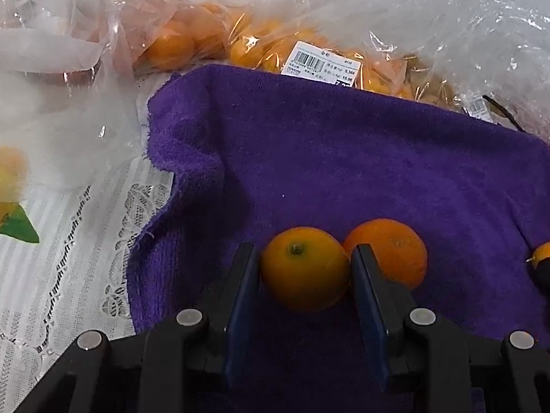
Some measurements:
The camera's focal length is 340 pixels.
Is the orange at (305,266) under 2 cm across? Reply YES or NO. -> NO.
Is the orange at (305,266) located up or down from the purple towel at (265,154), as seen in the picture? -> down
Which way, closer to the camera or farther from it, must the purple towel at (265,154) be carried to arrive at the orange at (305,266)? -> closer
